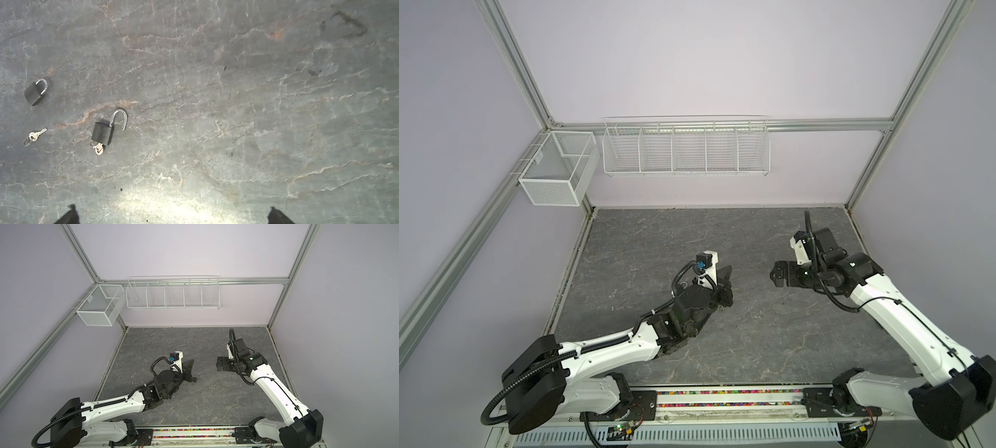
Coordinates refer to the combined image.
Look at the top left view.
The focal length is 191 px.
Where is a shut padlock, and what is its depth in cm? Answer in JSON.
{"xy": [35, 93], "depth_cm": 35.5}
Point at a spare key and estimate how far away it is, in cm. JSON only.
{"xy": [34, 135], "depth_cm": 36.0}
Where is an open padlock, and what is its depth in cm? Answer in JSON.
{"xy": [103, 130], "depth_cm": 31.0}
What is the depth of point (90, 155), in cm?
32.9
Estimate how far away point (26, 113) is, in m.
0.37
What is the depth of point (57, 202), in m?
0.34
